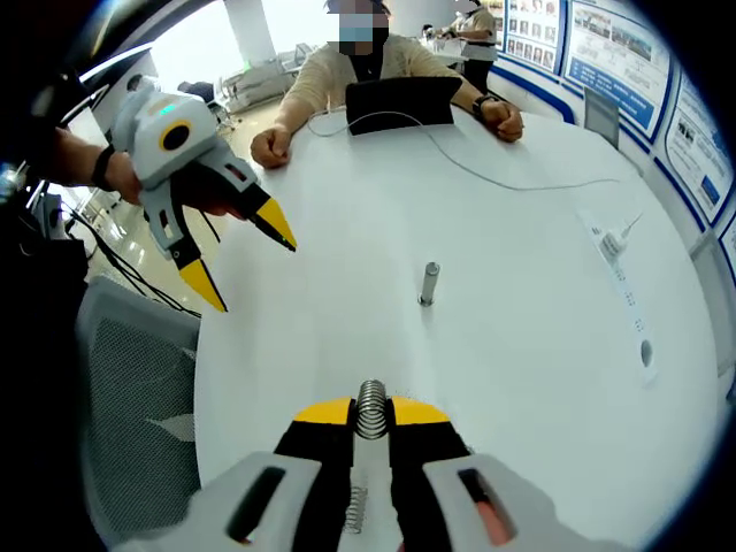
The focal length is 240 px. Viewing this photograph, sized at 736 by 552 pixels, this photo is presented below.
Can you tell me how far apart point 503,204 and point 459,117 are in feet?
1.032

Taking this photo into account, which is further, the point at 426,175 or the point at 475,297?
the point at 426,175

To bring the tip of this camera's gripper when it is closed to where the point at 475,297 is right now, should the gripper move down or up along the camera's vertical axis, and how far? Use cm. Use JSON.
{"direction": "up", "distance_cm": 4.9}

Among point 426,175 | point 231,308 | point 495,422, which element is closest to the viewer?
point 495,422

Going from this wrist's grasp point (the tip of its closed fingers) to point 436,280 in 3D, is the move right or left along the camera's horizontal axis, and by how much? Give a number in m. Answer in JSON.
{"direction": "right", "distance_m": 0.047}

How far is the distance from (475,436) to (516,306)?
0.449ft

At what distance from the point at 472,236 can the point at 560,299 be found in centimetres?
13.4

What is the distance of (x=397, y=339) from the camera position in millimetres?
220

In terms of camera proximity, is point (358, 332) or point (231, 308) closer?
point (358, 332)

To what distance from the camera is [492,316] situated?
0.722 ft

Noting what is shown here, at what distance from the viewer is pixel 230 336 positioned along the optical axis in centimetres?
23.5

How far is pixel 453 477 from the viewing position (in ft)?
0.149

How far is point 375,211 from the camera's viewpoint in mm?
302

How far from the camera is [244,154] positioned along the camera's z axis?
1.987 metres

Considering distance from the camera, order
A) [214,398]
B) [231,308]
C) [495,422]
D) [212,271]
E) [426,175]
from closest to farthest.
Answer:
[495,422], [214,398], [231,308], [212,271], [426,175]

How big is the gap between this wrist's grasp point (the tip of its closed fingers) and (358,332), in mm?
104

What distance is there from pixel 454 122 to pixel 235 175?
47.9 centimetres

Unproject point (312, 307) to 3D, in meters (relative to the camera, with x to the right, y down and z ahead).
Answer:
(-0.063, 0.023, 0.244)

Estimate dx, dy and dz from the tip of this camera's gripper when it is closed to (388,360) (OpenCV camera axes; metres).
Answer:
(0.010, 0.006, 0.086)

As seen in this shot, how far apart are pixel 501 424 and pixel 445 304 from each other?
0.132 meters

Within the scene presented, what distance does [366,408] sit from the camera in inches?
4.17

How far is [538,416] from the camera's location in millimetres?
165

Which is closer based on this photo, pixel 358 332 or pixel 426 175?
pixel 358 332

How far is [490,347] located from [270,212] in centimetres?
23.0

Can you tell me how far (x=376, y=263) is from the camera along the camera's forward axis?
0.860 feet

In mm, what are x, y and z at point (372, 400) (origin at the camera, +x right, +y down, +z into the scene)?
(0, 59, 113)

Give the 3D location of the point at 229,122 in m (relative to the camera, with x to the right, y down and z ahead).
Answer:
(-2.208, -2.505, 2.604)
